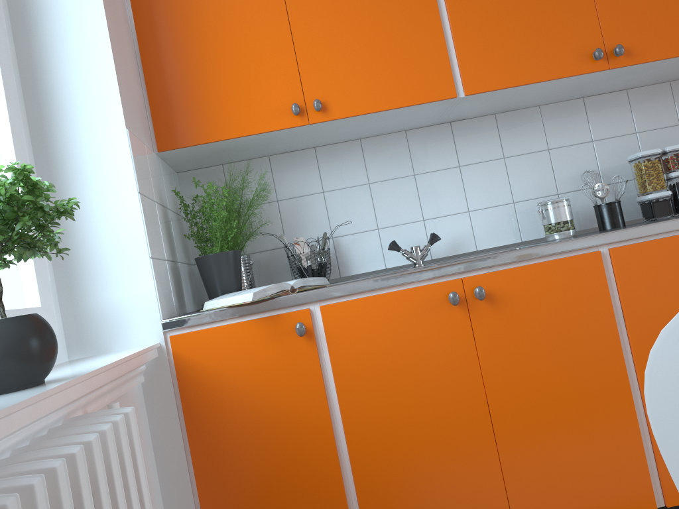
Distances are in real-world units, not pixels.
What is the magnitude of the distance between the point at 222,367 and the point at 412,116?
1159 millimetres

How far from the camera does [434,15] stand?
2033 mm

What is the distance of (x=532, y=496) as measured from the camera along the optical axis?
164 centimetres

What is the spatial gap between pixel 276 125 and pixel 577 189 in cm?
126

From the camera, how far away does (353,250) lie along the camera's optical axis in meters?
2.34

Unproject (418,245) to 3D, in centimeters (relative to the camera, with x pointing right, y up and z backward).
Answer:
(39, 1, -235)

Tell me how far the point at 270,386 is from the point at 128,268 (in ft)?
1.69

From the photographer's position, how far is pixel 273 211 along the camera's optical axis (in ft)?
7.66

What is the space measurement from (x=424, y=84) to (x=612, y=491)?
1379 mm

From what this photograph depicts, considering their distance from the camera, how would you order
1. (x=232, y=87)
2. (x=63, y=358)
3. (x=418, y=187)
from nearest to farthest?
(x=63, y=358) < (x=232, y=87) < (x=418, y=187)

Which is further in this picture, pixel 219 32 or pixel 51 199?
pixel 219 32

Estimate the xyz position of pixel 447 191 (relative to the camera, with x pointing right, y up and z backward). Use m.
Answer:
(0.51, 0.23, -2.36)

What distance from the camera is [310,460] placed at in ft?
5.33

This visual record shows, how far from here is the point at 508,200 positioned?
2.37m

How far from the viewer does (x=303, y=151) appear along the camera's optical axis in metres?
2.35

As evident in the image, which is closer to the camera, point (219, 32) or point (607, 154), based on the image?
point (219, 32)

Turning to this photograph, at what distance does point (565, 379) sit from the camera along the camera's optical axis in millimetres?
1664

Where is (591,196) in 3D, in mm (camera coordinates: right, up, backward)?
(1092, 209, -2384)

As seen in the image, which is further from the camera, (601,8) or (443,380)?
(601,8)

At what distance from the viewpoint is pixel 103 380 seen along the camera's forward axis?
118cm

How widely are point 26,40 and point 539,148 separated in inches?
73.8

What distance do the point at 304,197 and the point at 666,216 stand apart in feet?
4.46

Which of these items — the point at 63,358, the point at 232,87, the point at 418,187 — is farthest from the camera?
the point at 418,187
